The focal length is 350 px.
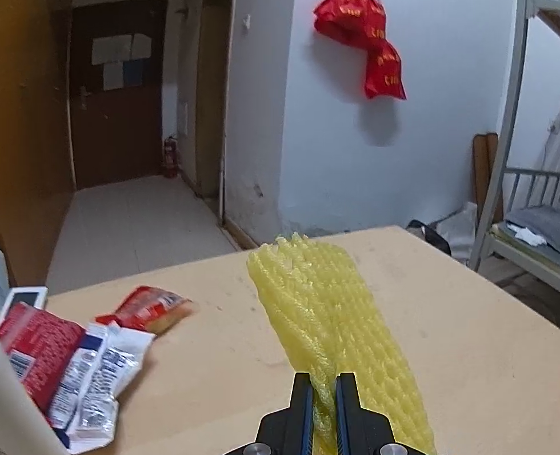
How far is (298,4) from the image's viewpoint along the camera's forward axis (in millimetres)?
1278

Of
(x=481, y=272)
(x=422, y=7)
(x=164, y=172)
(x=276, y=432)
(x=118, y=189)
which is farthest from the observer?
(x=164, y=172)

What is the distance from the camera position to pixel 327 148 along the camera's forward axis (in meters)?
1.60

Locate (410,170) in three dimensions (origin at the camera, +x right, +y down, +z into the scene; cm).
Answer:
(71.4, -33.8, 186.8)

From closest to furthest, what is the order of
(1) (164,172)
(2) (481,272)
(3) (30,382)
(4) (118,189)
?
1. (3) (30,382)
2. (2) (481,272)
3. (4) (118,189)
4. (1) (164,172)

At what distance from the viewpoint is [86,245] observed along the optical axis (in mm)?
2195

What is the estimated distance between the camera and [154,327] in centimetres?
27.2

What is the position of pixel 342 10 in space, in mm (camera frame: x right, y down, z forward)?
(220, -912, 1238)

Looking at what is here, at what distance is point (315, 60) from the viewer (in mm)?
1407

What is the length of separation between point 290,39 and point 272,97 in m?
0.29

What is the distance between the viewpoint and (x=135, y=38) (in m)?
3.17

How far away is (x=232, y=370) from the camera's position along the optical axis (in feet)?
0.82

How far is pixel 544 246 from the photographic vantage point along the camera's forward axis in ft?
3.81

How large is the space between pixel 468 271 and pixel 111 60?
3916mm

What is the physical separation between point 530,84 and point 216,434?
2518mm

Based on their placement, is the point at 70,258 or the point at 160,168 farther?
the point at 160,168

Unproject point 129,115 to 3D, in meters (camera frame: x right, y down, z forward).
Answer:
(-1.646, -1.269, 3.478)

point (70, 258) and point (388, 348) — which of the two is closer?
point (388, 348)

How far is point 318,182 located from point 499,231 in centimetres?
85.5

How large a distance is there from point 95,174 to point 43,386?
389.5 centimetres

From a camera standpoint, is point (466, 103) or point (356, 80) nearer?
point (356, 80)

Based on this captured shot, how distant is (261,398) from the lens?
225mm

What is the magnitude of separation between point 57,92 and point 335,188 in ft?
8.75
